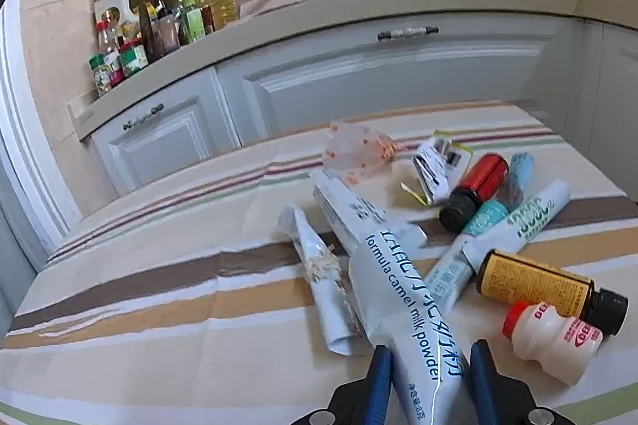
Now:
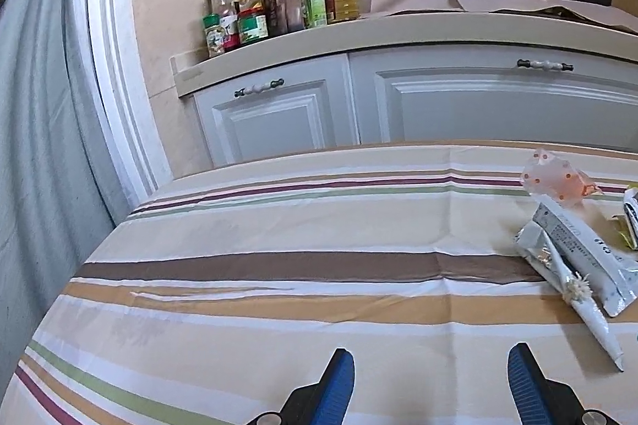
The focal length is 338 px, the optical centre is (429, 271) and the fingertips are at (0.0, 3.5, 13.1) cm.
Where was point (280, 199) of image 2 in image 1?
[138, 225]
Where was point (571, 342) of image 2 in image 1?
[310, 325]
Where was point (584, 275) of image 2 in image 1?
[344, 248]
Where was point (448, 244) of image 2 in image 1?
[235, 241]
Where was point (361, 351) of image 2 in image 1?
[148, 355]
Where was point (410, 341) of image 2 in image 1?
[180, 340]
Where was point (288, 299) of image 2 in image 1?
[117, 317]
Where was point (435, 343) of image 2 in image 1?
[195, 340]
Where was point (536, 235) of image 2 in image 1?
[290, 217]
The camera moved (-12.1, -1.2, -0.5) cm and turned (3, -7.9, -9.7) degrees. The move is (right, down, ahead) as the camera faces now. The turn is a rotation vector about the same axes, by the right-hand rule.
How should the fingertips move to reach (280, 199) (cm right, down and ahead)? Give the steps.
Same point in image 1: (138, 225)
Lens distortion: too large to triangulate
Depth by eye ~ 31.7 cm
Right of the camera ~ -15.3 cm
Down from the camera ~ -7.4 cm
Offset = (right, down, depth) - fingertips = (-15.3, -7.4, 31.7) - (0.0, 3.5, 13.1) = (-15.3, -10.9, 18.6) cm
If I closed now, would that point be between the fingertips? no
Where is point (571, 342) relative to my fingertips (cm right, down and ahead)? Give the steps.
Same point in image 1: (310, 325)
Lens distortion: too large to triangulate
Depth by eye ~ 17.2 cm
Right of the camera ~ 7.8 cm
Down from the camera ~ 3.9 cm
Offset = (right, down, depth) - fingertips = (7.8, 3.9, 17.2) - (0.0, 3.5, 13.1) = (7.8, 0.4, 4.1) cm
If I closed now, would that point be between the fingertips? no
